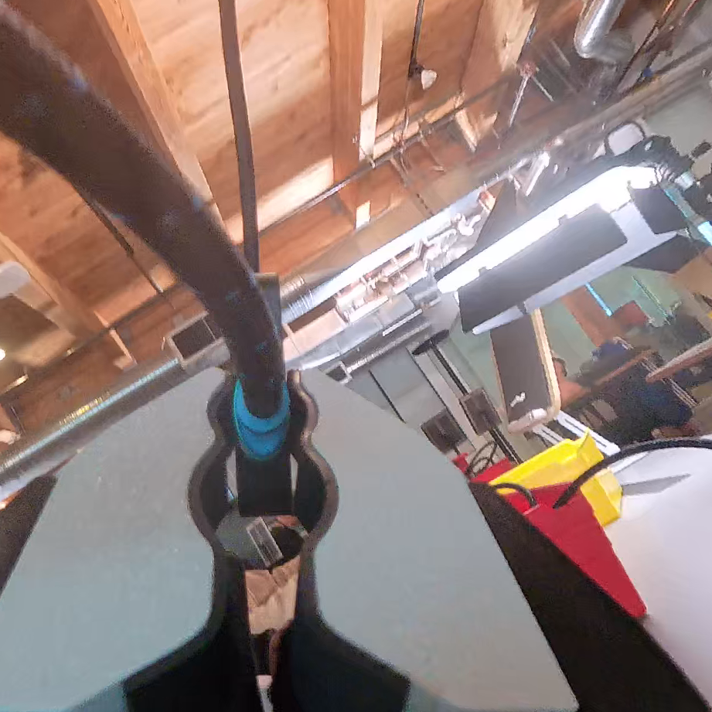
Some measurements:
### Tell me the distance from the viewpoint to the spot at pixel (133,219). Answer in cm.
6.3 cm

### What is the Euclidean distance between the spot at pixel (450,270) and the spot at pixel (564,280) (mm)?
156 mm

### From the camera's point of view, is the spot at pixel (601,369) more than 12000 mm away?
no

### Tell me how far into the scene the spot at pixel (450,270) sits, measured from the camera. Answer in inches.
37.5 in

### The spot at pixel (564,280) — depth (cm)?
94.6 cm

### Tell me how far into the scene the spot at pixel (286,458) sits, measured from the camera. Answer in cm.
12.2 cm

